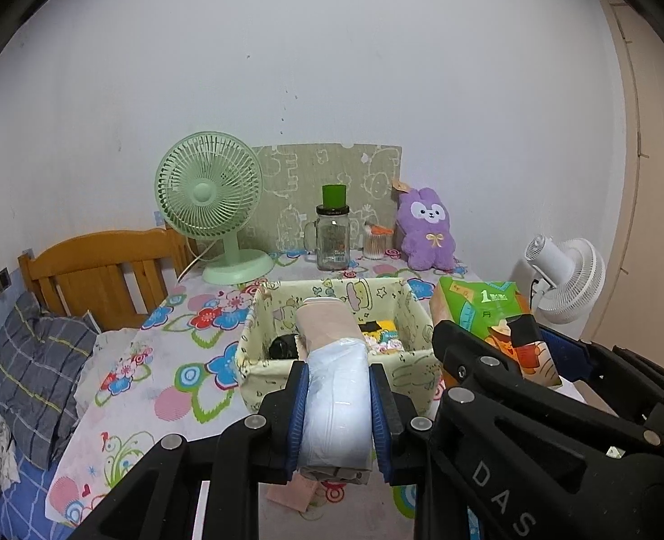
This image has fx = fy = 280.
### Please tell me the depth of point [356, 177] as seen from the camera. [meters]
roughly 0.685 m

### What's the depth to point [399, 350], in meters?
roughly 0.294 m

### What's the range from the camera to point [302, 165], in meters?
roughly 0.664 m

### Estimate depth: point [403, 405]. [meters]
roughly 0.080 m

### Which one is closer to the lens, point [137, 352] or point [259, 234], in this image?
point [137, 352]

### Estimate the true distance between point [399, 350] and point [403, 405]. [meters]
roughly 0.224 m

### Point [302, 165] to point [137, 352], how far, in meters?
roughly 0.553 m

